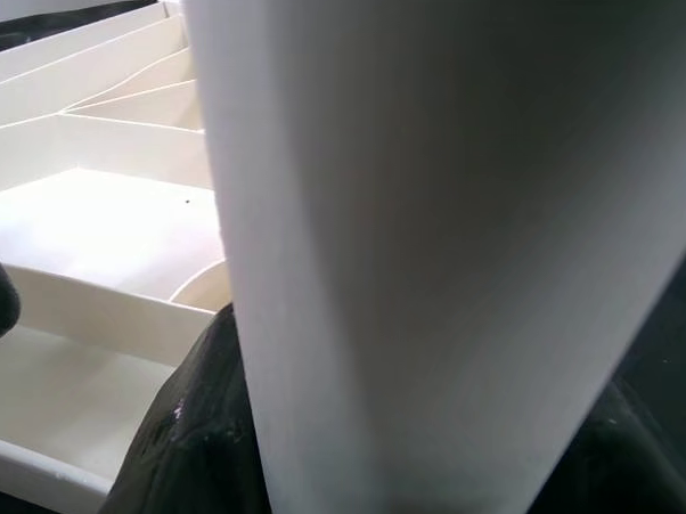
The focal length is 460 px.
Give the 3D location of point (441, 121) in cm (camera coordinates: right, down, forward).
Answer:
(0.9, -1.2, 4.2)

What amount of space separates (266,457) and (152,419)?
0.053 feet

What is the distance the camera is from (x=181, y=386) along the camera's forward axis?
6.4cm

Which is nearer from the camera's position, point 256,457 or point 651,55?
point 651,55

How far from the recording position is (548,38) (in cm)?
3.8

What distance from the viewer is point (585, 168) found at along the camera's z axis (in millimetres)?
44

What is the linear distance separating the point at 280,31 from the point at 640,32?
31 mm

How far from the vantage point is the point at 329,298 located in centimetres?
5.3

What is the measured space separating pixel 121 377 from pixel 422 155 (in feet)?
0.508

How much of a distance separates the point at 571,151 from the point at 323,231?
2.5 cm

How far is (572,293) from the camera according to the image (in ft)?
0.168

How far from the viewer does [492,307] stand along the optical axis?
51 millimetres

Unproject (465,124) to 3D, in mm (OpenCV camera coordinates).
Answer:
(11, -12, 42)

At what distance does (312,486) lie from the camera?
59mm

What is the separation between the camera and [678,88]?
41 millimetres

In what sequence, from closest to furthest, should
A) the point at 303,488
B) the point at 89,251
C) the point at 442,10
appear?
the point at 442,10 < the point at 303,488 < the point at 89,251

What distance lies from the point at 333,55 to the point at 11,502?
0.146 meters

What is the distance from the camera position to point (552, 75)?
0.040 meters

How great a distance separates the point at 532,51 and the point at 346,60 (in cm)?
1.6

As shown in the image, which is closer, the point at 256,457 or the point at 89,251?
the point at 256,457

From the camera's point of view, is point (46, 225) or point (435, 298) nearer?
point (435, 298)

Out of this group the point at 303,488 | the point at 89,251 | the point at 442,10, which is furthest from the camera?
the point at 89,251

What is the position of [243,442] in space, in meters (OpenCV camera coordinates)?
(-0.013, 0.023, 0.058)
